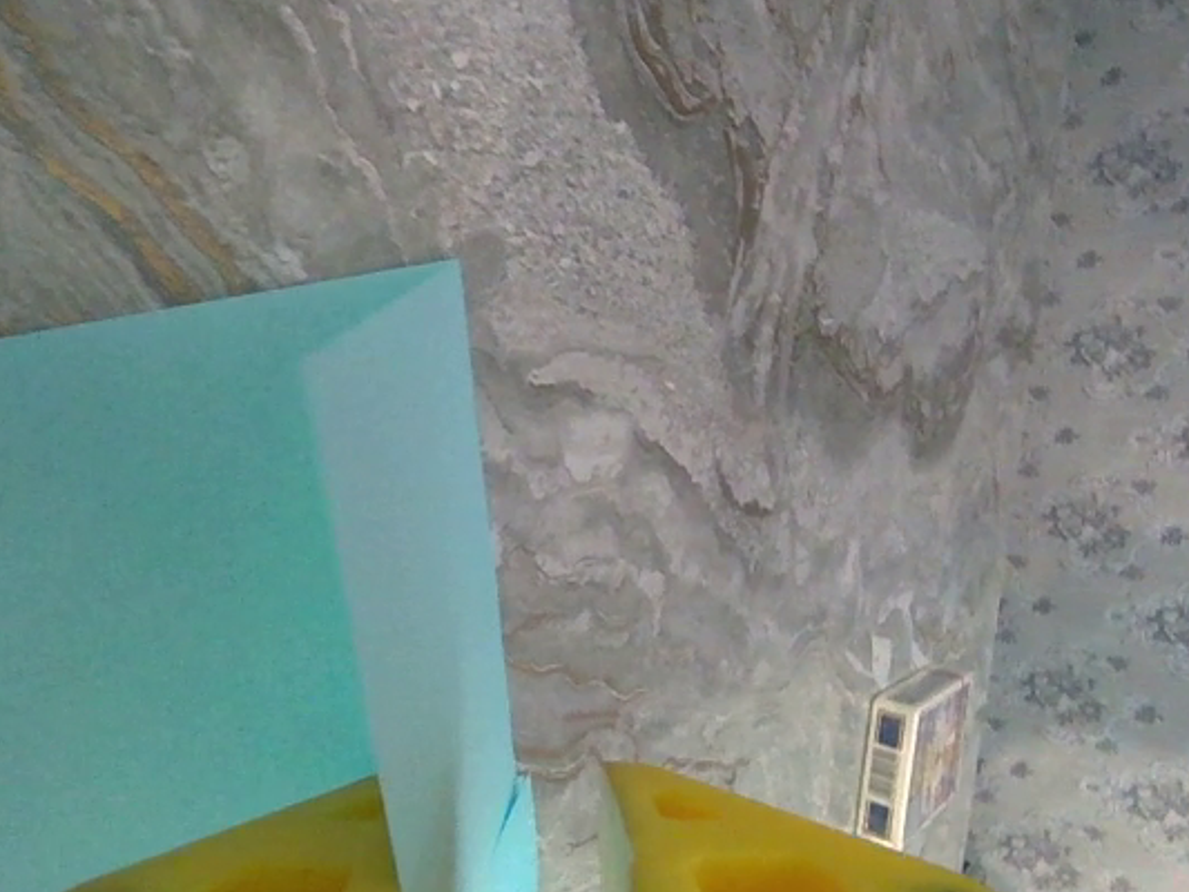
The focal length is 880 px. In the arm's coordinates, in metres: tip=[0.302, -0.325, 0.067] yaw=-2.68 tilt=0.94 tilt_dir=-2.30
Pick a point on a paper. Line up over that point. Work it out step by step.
Paper: at (134, 580)
Spot straight below the gripper: (277, 713)
Error right in the picture ≈ -0.017 m
Error up in the picture ≈ 0.022 m
Picture right, in the arm's axes = (cos(yaw), sin(yaw)) = (cos(-2.68), sin(-2.68)) = (-0.895, -0.445)
Picture up, in the arm's axes = (-sin(yaw), cos(yaw)) = (0.445, -0.895)
Move = error right × picture right + error up × picture up = -0.017 × (-0.895, -0.445) + 0.022 × (0.445, -0.895) = (0.025, -0.012) m
Target = tip + move = (0.302, -0.325) + (0.025, -0.012) = (0.327, -0.337) m
Length of the move = √(0.025² + (-0.012)²) = 0.028 m
Already lined up (within 0.02 m)? 0.028 ≥ 0.02, so no
